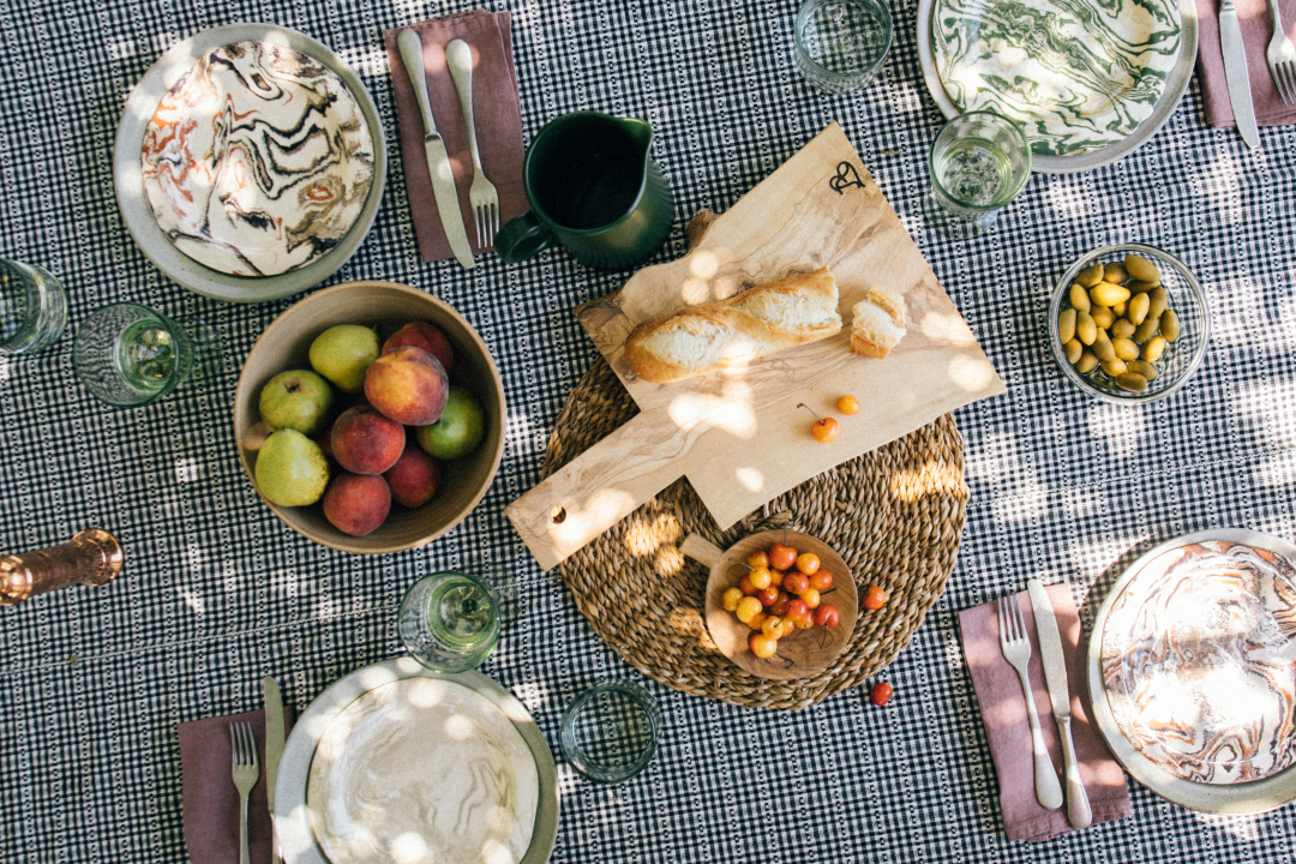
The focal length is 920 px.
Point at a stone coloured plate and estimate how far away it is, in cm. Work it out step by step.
Pixel: (144, 210)
Endpoints: (201, 31), (261, 300)
Size in the image = √((261 − 201)² + (300 − 31)²) = 276 px
True size ≈ 24.6 cm
Distance from the camera = focal length × true size ÷ size in the image = 920 × 24.6 ÷ 276 = 82.0 cm
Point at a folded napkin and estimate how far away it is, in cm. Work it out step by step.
Pixel: (1017, 721)
Endpoints: (993, 603), (1068, 831)
Size in the image = √((1068 − 993)² + (831 − 603)²) = 240 px
True size ≈ 22.2 cm
Distance from the camera = focal length × true size ÷ size in the image = 920 × 22.2 ÷ 240 = 85.1 cm
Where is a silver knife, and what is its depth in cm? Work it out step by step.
Pixel: (1060, 699)
Endpoints: (1037, 580), (1081, 826)
Size in the image = √((1081 − 1037)² + (826 − 580)²) = 250 px
True size ≈ 23.0 cm
Distance from the camera = focal length × true size ÷ size in the image = 920 × 23.0 ÷ 250 = 84.6 cm
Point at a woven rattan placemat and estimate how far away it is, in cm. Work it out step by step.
Pixel: (833, 508)
Endpoints: (562, 567), (958, 543)
Size in the image = √((958 − 562)² + (567 − 543)²) = 397 px
True size ≈ 36.3 cm
Distance from the camera = focal length × true size ÷ size in the image = 920 × 36.3 ÷ 397 = 84.1 cm
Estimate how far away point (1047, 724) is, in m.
0.850
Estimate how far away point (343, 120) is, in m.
0.816
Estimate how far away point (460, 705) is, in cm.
83.3
